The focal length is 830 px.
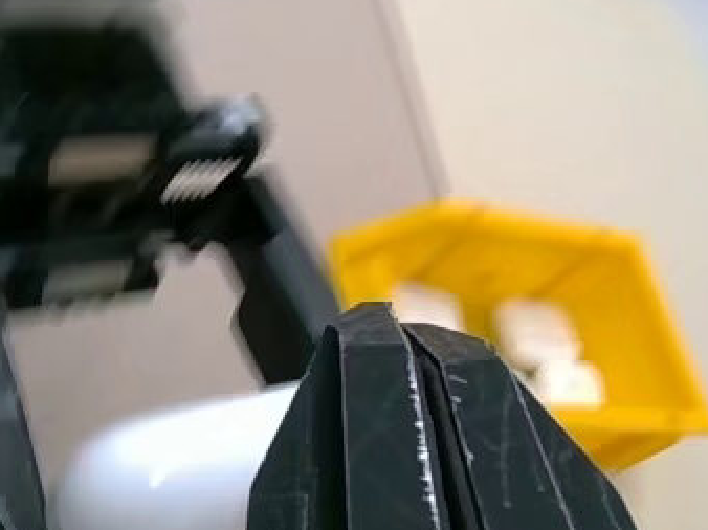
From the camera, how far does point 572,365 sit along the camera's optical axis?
0.448 meters

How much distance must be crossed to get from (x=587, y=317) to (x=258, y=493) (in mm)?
429

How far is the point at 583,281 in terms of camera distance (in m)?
0.462

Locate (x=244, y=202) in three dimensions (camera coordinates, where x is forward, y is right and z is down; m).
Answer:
(0.184, -0.024, -0.014)

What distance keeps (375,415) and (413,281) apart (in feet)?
1.147

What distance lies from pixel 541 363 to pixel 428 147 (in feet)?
0.558

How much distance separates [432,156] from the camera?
1.764 ft

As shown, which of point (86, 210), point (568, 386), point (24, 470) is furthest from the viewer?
point (568, 386)

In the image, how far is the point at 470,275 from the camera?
1.395 feet

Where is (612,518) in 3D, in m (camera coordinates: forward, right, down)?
(0.064, 0.020, 0.020)

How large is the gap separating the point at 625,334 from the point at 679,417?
0.215ft

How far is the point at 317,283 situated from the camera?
17.8cm

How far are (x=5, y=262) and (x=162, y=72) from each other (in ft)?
0.165

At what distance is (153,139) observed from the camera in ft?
0.527

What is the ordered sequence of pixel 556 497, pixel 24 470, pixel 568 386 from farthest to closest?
pixel 568 386 > pixel 24 470 > pixel 556 497

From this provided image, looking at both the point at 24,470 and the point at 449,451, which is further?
the point at 24,470

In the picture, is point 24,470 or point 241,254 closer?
point 24,470

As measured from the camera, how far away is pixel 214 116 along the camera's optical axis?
0.560 ft

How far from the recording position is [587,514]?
64 mm

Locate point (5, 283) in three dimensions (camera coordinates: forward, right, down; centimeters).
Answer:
(16.2, -6.9, 0.4)

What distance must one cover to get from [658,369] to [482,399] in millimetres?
396

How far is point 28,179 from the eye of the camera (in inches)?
6.08
